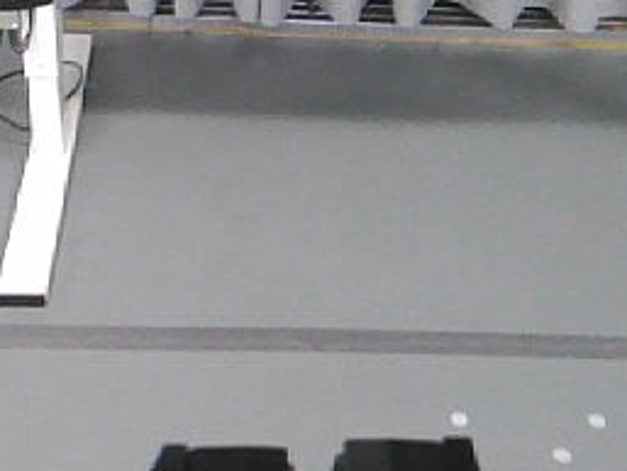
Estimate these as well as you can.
Q: What's the camera's distance to the point at <333, 372>? Measure in metres.
A: 1.41
Q: How far is the point at <167, 240> located from the point at <333, 372>? Measure in metres.
A: 0.32
Q: How far does the point at <581, 311> sit from the point at <81, 159>? Measure in metres.
A: 0.74
Q: Does the point at <581, 311> sit beyond the 2.9 m mark from the camera? Yes or no?
A: No
Q: Estimate the distance between the camera and the point at <81, 159>. Measure in metres.
A: 1.74
Q: If you stretched a string from the point at <576, 359> straight to the point at <91, 218>, how long would it be? Measure in metres.
A: 0.66
Q: Of the point at <576, 359> and the point at <176, 128>, is the latter farther from the camera? Yes or no?
A: Yes
Q: What distance separates the point at <167, 240> from the camera? Measure in metres.
A: 1.59
